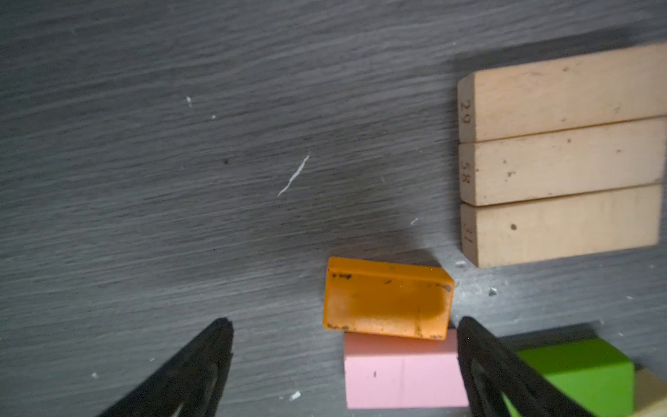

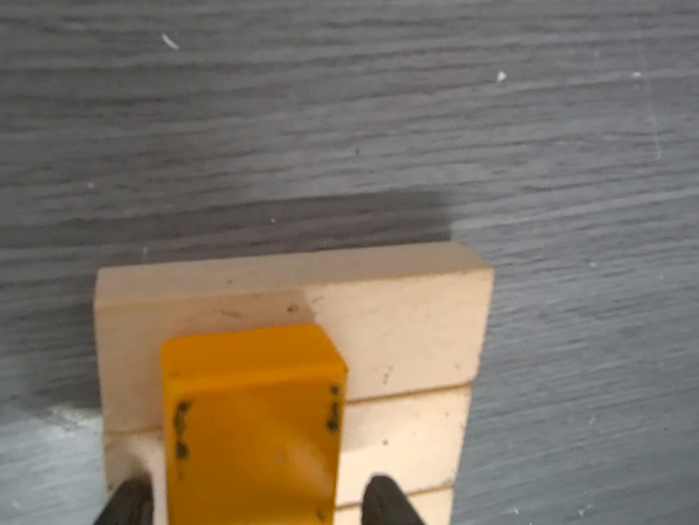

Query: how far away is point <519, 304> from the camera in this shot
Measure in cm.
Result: 13.4 centimetres
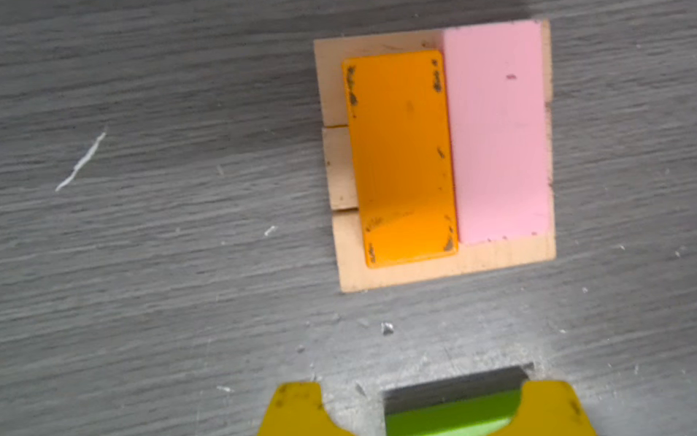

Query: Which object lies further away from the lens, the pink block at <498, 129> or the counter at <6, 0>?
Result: the counter
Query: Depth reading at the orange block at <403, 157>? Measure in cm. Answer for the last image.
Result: 14.1 centimetres
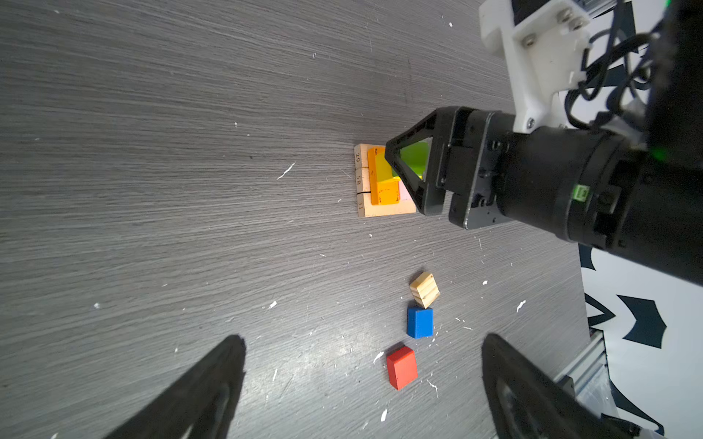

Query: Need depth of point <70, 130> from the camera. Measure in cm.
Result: 16.5 centimetres
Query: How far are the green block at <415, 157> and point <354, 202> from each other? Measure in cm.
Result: 9.1 centimetres
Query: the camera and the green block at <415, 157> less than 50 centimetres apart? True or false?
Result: true
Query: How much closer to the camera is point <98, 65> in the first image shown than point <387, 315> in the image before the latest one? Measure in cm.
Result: 7.8 centimetres
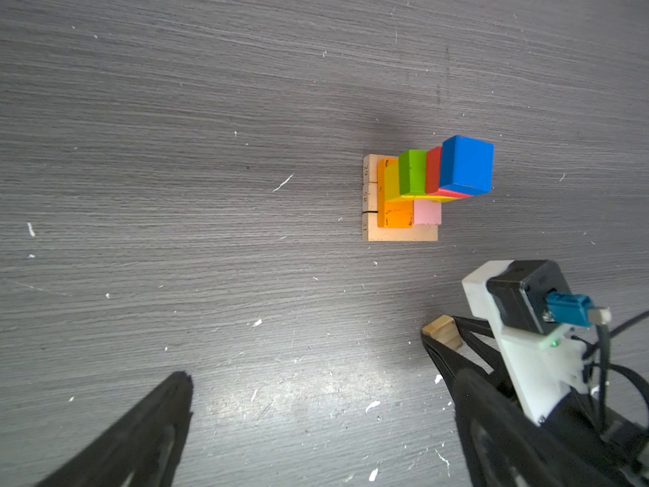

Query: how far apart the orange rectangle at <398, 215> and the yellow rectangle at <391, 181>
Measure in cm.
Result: 3.3 centimetres
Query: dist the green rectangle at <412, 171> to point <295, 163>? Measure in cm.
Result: 10.5 centimetres
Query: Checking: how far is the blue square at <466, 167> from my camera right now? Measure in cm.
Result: 17.3 centimetres
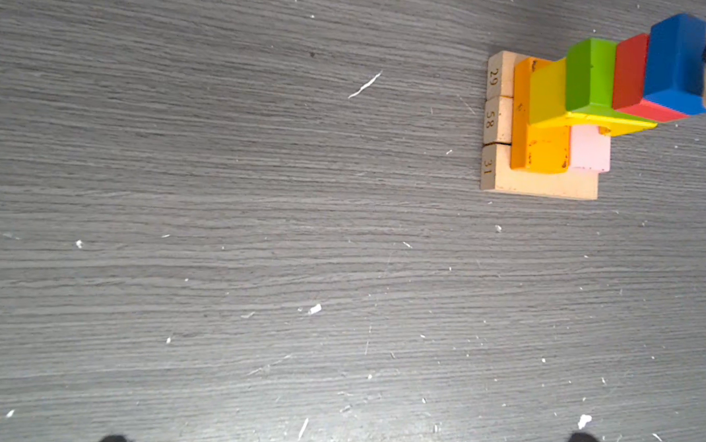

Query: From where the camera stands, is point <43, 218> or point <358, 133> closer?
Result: point <43, 218>
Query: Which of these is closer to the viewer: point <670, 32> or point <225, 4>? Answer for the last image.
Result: point <670, 32>
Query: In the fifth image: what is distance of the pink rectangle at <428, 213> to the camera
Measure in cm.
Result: 25.1 centimetres
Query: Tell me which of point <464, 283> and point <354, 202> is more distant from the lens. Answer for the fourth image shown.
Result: point <464, 283>
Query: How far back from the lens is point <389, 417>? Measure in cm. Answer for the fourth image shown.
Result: 27.8 centimetres
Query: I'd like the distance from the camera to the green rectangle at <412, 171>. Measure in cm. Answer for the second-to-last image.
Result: 19.7 centimetres
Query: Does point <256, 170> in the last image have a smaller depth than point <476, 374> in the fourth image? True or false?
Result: true
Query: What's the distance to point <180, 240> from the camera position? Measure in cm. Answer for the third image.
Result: 17.6 centimetres
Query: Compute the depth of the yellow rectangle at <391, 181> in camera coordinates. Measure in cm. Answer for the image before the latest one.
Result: 22.5 centimetres
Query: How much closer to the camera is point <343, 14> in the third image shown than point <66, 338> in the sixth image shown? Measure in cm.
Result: 3.8 centimetres
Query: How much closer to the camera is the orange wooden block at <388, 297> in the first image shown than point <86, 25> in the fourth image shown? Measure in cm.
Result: 6.8 centimetres
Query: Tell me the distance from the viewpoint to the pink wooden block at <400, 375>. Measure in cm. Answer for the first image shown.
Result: 11.1 centimetres
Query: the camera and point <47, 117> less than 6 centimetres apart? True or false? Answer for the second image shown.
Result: false
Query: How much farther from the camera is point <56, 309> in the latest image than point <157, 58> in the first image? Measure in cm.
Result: 9.4 centimetres
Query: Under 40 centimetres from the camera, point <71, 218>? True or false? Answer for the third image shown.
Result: true
